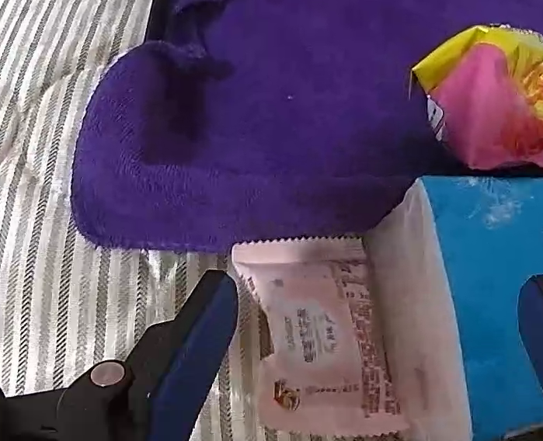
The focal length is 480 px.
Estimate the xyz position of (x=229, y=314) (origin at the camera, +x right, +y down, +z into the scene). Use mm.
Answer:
(-10, 22, 112)

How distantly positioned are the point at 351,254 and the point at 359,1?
0.151 meters

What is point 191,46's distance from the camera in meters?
0.204

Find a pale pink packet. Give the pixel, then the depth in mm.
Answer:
(323, 327), 161 mm

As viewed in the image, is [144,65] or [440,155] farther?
[440,155]

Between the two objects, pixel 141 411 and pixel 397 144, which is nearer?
pixel 141 411

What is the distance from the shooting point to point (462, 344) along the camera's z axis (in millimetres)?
124

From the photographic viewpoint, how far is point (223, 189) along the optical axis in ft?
0.521

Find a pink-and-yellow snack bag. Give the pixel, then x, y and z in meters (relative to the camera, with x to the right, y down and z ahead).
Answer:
(494, 102), at (0.082, -0.044, 0.160)

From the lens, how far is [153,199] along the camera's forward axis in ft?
0.527

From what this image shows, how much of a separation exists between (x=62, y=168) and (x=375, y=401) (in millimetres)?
156

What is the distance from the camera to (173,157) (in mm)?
175

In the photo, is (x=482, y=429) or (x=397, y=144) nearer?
(x=482, y=429)

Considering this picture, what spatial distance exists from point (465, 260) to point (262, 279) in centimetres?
7.1

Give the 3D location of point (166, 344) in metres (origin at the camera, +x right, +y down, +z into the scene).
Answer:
(-0.021, 0.024, 0.091)

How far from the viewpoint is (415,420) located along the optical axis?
5.95 inches

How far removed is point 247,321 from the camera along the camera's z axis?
0.587 ft

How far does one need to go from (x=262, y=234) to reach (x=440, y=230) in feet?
0.214

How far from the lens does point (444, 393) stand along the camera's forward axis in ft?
0.430
